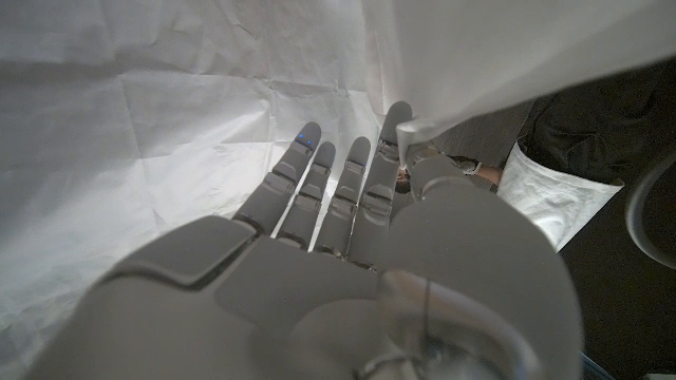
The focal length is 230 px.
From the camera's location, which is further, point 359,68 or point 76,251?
point 359,68

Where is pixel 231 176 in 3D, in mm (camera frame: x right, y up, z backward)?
(-259, 47, -551)

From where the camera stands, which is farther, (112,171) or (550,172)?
(550,172)

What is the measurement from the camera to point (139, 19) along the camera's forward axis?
0.35m

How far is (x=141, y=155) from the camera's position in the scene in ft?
1.28

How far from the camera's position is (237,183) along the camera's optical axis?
0.57 metres

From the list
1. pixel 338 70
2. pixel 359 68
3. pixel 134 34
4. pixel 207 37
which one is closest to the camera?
pixel 134 34

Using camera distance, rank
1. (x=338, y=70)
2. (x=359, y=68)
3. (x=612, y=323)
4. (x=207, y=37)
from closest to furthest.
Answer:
(x=207, y=37) < (x=338, y=70) < (x=359, y=68) < (x=612, y=323)

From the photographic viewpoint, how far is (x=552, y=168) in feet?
2.49

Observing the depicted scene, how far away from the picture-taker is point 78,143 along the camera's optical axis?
1.127 ft

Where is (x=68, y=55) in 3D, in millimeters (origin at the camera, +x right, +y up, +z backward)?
(-369, 178, -316)

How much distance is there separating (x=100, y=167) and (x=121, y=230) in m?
0.14

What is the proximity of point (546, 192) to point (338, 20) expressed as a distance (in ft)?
2.66

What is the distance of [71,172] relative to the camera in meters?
0.35

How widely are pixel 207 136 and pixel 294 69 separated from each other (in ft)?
0.77

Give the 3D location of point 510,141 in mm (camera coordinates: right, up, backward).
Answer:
(1076, 332, -1500)

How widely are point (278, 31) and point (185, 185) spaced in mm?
356

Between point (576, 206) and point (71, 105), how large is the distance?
120.1 centimetres

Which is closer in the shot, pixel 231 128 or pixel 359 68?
pixel 231 128

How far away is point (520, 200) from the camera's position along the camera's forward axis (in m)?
0.83

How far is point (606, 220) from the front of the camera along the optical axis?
1.25 meters

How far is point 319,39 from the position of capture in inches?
22.81

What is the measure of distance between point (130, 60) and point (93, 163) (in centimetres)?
15.5
